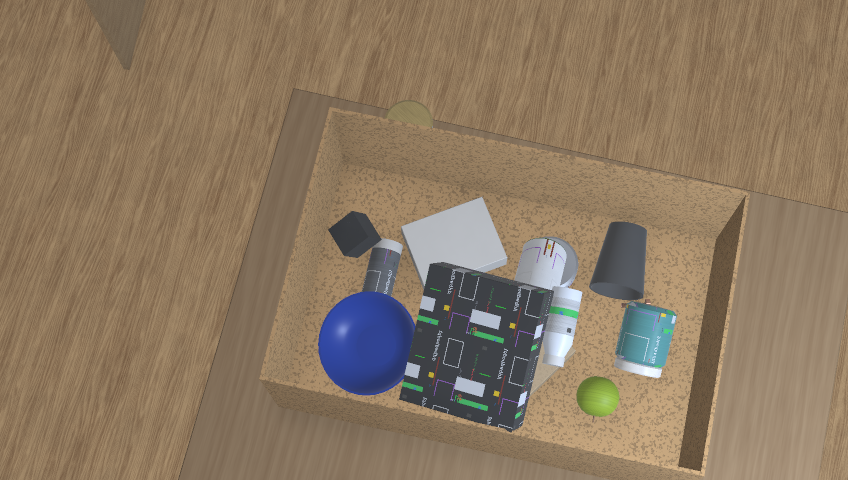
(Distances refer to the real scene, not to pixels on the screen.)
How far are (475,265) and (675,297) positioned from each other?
1.015 ft

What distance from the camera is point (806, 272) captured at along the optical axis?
2.065 meters

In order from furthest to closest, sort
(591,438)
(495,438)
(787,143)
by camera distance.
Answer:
(787,143) > (591,438) > (495,438)

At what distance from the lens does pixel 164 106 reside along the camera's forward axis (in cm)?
317.5

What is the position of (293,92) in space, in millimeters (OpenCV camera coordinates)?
(-209, -236, 2162)

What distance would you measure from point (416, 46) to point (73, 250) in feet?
3.041

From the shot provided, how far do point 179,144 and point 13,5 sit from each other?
0.552 m

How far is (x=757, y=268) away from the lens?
6.783ft

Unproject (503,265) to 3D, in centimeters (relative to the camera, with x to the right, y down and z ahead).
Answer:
(12.2, 3.9, 207.1)

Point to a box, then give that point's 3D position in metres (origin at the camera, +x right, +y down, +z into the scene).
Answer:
(455, 239), at (0.048, -0.001, 2.043)

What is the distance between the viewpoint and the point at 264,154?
10.290 feet

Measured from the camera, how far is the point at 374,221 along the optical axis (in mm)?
2095

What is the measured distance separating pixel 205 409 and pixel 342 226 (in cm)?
34.1

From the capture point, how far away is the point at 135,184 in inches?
122.84

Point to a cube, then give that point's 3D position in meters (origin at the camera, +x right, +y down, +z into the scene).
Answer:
(354, 234), at (-0.103, -0.008, 2.006)

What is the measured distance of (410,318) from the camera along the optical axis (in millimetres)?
1943

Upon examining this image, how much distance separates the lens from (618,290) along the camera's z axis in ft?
6.734

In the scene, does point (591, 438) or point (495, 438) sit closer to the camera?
point (495, 438)

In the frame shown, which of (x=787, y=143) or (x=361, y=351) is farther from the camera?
(x=787, y=143)
